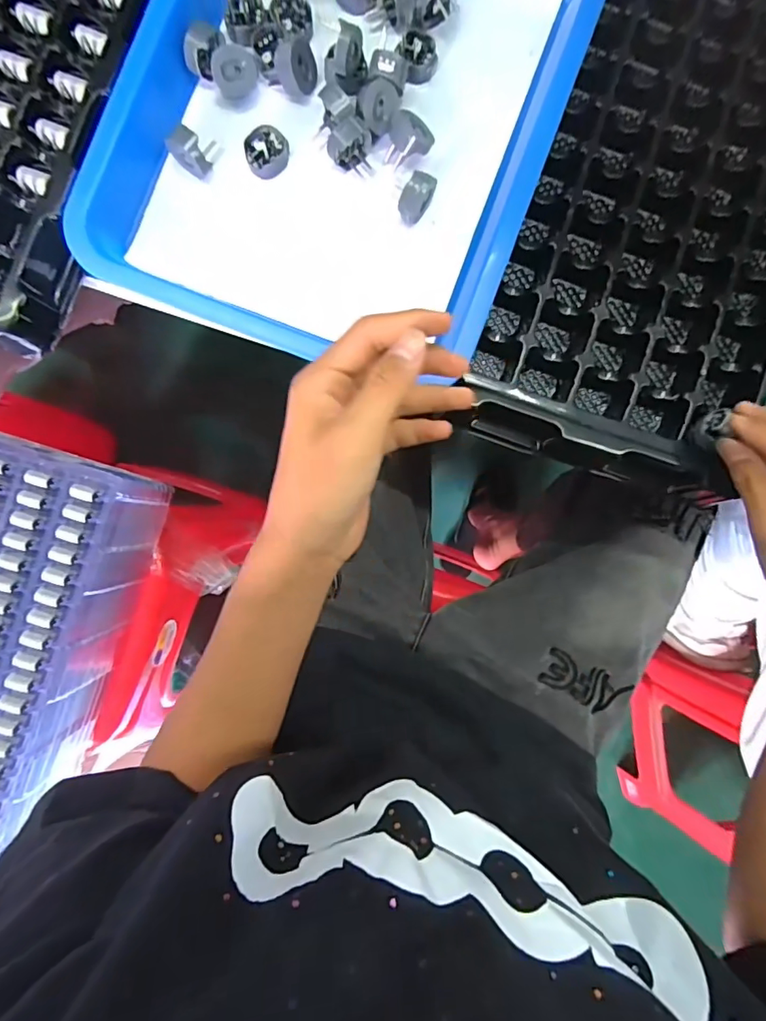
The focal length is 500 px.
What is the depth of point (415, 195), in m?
0.319
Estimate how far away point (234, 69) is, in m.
0.321
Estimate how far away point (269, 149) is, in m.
0.321
